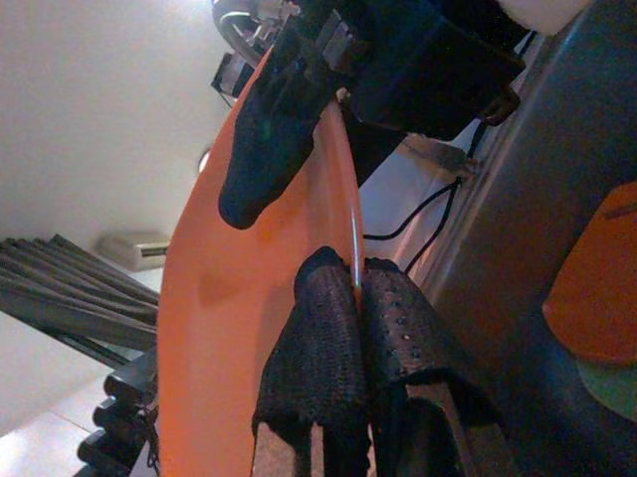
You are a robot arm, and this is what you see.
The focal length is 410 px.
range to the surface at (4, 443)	909 millimetres
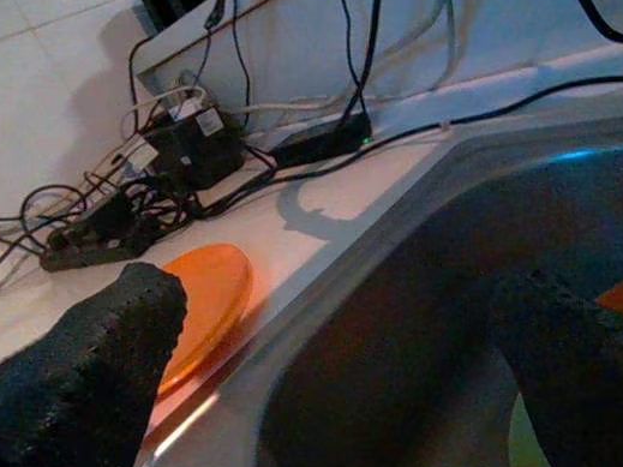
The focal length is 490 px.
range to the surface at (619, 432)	67 millimetres
